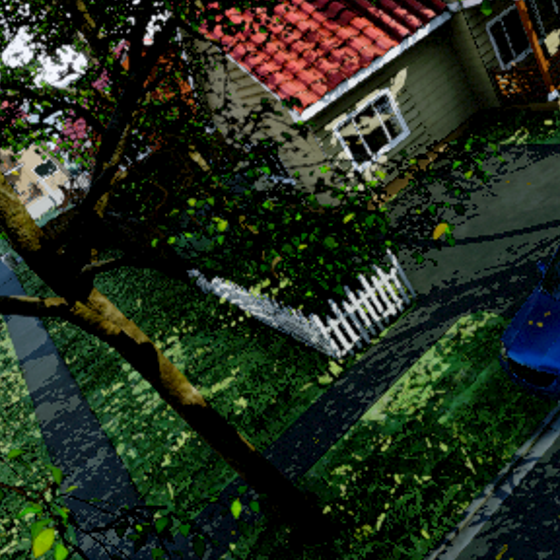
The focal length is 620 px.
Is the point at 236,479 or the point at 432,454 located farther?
the point at 236,479

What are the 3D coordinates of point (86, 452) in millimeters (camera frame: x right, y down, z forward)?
(-4056, 3758, 14413)

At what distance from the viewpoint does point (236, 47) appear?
15.5 m

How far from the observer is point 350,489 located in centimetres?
883

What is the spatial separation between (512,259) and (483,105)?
7.74 m

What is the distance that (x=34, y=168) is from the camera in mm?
62011

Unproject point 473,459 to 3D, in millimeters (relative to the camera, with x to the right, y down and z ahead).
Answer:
(2619, 2426, 8019)

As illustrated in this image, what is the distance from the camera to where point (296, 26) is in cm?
1578

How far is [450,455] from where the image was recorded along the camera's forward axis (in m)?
8.29

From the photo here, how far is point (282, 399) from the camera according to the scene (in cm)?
1165

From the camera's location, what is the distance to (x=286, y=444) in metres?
10.5

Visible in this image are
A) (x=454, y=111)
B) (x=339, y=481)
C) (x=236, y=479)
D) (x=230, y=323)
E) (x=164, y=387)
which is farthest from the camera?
(x=454, y=111)

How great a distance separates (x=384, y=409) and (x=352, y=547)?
2376 millimetres

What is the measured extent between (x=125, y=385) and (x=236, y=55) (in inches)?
335

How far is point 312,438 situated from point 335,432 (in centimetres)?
45

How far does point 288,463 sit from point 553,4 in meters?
14.8

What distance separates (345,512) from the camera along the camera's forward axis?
8496 millimetres

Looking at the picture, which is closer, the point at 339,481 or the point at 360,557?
the point at 360,557

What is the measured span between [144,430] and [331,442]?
5247 mm

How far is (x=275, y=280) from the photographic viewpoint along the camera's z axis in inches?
626

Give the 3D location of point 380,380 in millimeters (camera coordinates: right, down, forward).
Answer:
(1752, 1715, 10447)

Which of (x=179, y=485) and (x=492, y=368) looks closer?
(x=492, y=368)

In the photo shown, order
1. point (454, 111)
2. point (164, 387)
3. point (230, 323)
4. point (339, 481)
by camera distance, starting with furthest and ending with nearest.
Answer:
point (454, 111), point (230, 323), point (339, 481), point (164, 387)
